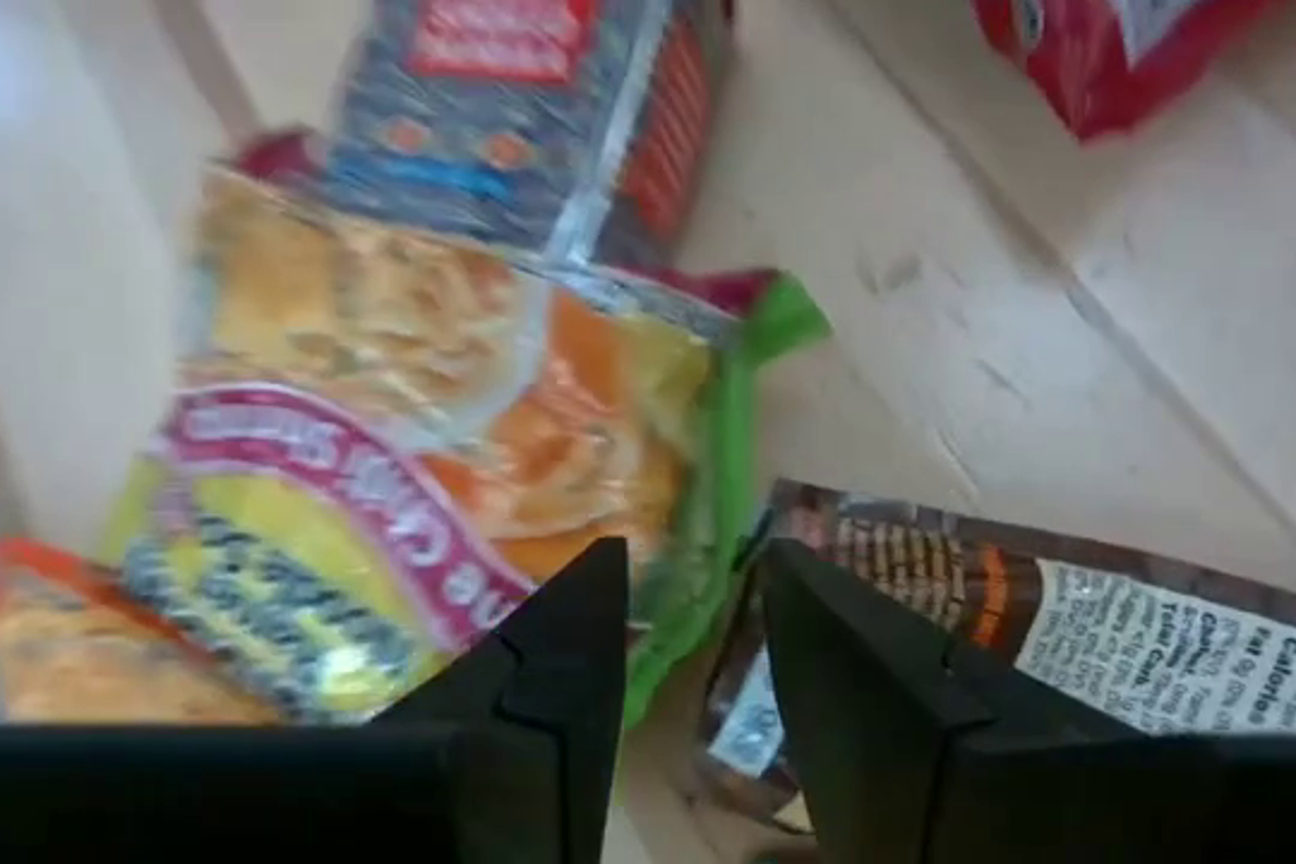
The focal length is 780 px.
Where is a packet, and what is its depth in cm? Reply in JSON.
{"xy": [519, 123], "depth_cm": 14.1}
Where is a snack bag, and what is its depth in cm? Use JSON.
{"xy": [440, 421], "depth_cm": 13.2}
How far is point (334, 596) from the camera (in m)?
0.141
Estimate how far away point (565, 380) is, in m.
0.127
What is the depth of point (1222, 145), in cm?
14.6
